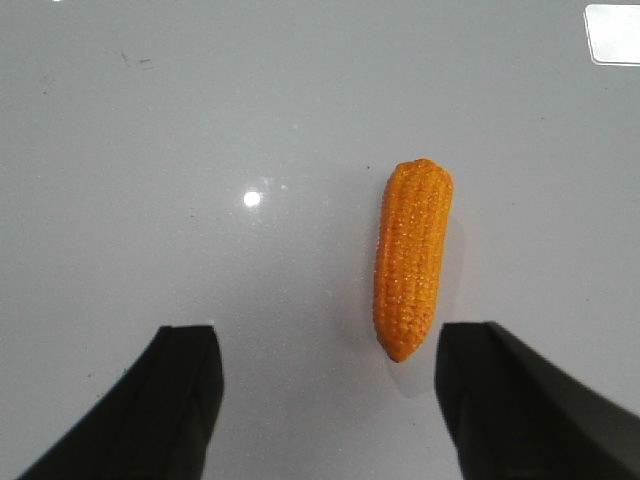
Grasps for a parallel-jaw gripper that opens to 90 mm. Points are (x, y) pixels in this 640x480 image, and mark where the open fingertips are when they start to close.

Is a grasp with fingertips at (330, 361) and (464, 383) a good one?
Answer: No

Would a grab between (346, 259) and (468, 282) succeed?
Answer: Yes

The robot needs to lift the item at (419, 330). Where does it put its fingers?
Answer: [[360, 254], [455, 272]]

